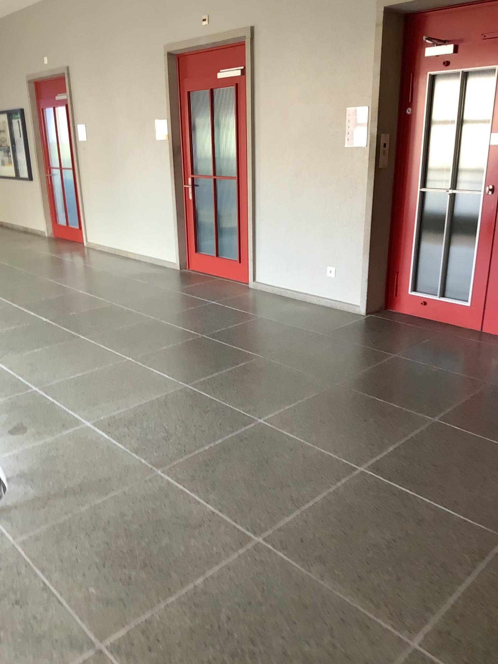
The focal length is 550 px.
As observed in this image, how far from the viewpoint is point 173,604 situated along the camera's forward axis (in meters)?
1.86

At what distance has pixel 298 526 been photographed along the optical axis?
2238mm

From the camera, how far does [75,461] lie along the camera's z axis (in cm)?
271

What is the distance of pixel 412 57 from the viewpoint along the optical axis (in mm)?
4273

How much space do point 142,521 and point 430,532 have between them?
1.16 meters

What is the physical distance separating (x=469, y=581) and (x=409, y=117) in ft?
11.7

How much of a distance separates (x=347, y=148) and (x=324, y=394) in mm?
2306

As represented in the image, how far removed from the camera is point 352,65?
4.44 metres

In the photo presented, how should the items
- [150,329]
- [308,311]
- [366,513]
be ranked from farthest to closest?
[308,311]
[150,329]
[366,513]

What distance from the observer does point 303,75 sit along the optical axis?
15.4 feet

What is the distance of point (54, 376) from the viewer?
373cm

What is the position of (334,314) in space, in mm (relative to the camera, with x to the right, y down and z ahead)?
(746, -143, 4895)

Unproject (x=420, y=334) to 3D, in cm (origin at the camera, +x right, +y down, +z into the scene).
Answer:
(135, 4, 440)

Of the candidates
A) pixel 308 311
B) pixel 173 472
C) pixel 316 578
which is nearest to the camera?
pixel 316 578

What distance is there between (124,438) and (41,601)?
1.09m

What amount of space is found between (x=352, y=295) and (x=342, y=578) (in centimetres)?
329

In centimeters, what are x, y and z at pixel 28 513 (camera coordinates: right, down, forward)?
(-93, 77, 234)

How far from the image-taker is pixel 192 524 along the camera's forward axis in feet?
7.41

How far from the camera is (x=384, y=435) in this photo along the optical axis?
2.92 m

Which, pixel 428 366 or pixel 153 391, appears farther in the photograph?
pixel 428 366

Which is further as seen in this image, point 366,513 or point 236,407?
point 236,407

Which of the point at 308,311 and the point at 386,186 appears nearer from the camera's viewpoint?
the point at 386,186

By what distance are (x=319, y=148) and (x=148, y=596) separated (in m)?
3.92
